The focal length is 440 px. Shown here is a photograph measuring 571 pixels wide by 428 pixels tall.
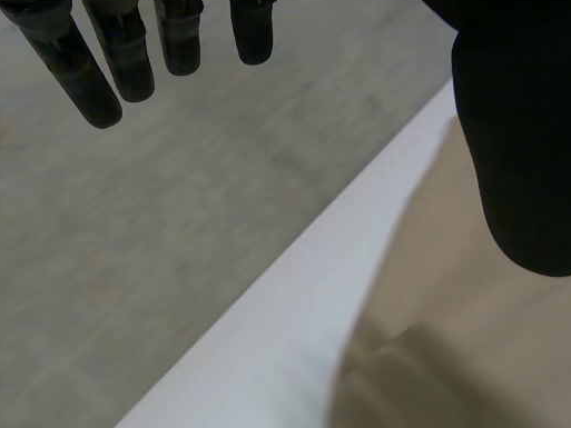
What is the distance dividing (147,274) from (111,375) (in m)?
0.159

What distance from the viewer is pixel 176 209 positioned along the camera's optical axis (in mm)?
654

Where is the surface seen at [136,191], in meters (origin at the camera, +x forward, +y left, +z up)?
(0.630, 0.218, 0.032)

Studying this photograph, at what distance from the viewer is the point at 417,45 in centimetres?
80.1

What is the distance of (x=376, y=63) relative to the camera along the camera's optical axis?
77.2 centimetres

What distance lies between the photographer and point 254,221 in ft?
2.305

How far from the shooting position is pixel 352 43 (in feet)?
2.465

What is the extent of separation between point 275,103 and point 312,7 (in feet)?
0.562

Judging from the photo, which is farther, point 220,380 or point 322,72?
point 322,72

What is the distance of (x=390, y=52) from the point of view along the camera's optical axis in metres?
0.780

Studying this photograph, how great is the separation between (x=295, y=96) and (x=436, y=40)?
1.000 ft

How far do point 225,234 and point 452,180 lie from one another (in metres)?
0.339

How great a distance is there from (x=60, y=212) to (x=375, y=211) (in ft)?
1.429

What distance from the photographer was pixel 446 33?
0.824 meters

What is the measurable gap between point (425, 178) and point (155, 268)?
0.405 metres

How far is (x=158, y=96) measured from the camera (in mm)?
635

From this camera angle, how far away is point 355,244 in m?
0.580

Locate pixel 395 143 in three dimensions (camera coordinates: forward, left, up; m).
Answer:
(0.749, -0.185, 0.118)

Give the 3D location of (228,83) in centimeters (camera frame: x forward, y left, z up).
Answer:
(67.4, 8.8, 20.0)
